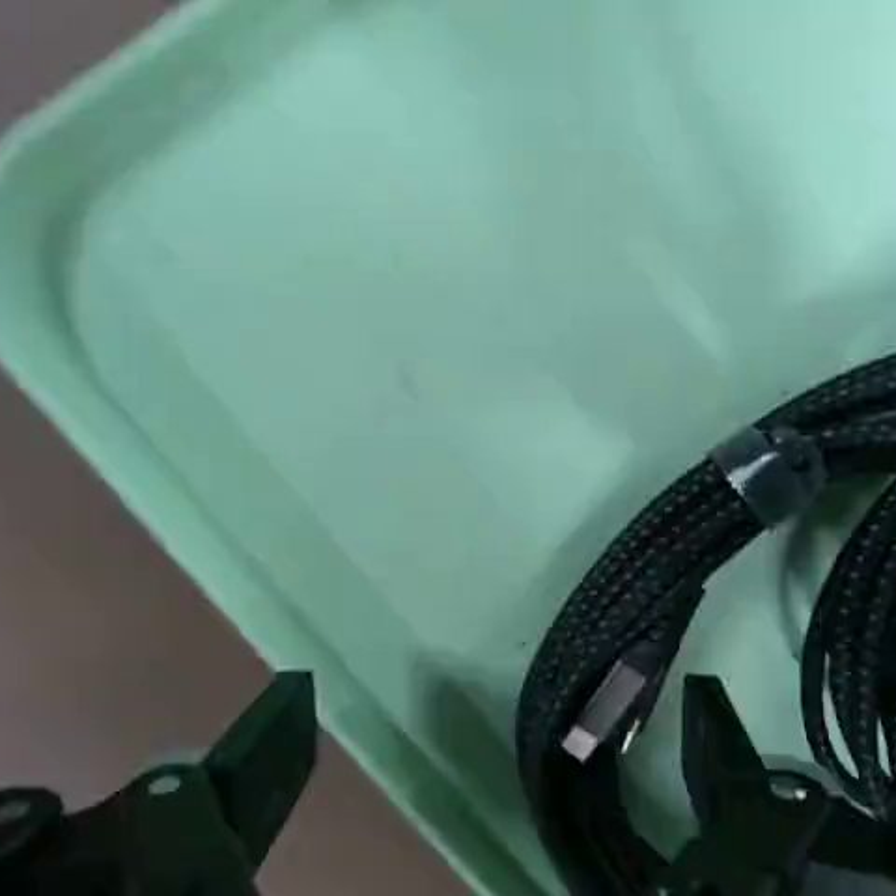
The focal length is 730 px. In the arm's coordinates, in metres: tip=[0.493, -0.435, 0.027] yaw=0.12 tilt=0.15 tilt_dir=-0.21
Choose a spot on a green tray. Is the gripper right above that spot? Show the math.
Green tray: at (385, 288)
Where the gripper would land: (493, 633)
Offset right in the picture: about -0.024 m
Offset up in the picture: about 0.086 m
Picture right, in the arm's axes = (cos(yaw), sin(yaw)) = (cos(0.12), sin(0.12)) = (0.993, 0.120)
Picture up, in the arm's axes = (-sin(yaw), cos(yaw)) = (-0.120, 0.993)
Move = offset right * picture right + offset up * picture up = -0.024 * (0.993, 0.120) + 0.086 * (-0.120, 0.993) = (-0.034, 0.083) m
Goal = tip + move = (0.493, -0.435) + (-0.034, 0.083) = (0.459, -0.352) m
Length of the move = sqrt((-0.034)^2 + 0.083^2) = 0.090 m
Lined up (within 0.02 m)? 0.090 >= 0.02, so no
